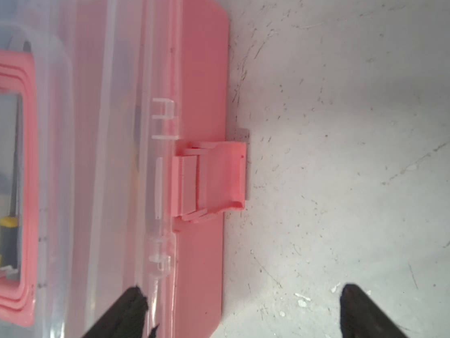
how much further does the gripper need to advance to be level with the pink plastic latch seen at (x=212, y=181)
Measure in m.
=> 0.090 metres
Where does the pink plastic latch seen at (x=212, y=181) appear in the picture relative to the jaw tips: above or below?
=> above
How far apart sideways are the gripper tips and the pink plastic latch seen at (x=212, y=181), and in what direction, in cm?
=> 1.9 centimetres to the left
